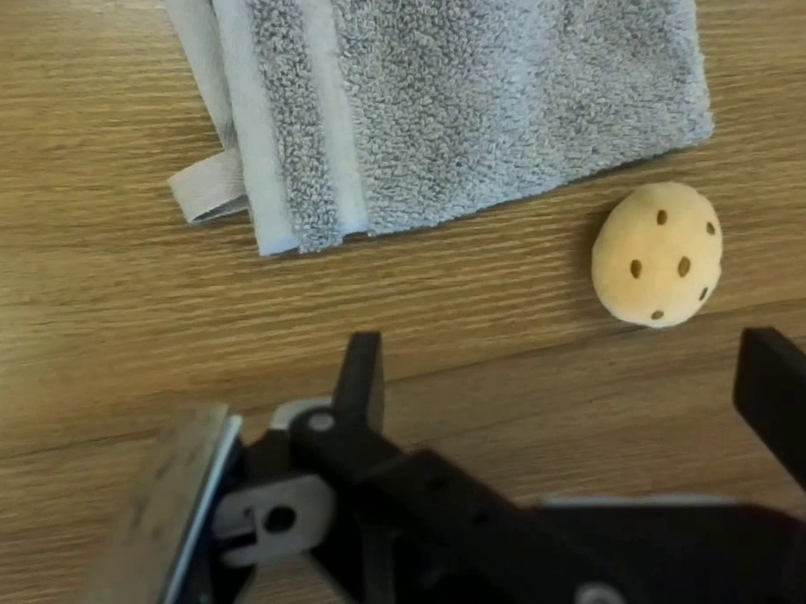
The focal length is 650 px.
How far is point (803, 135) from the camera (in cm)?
26.8
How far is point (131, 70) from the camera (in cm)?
23.1
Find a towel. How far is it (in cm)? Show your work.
Position in the image: (446, 85)
Opposite edges: (230, 107), (707, 99)
Apparent span = sqrt((707 - 230)^2 + (107 - 99)^2) = 477 px
Physical span: about 17.1 cm
Distance = focal length * physical span / apparent span = 650 * 17.1 / 477 = 23.3 cm
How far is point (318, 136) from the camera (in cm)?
22.5
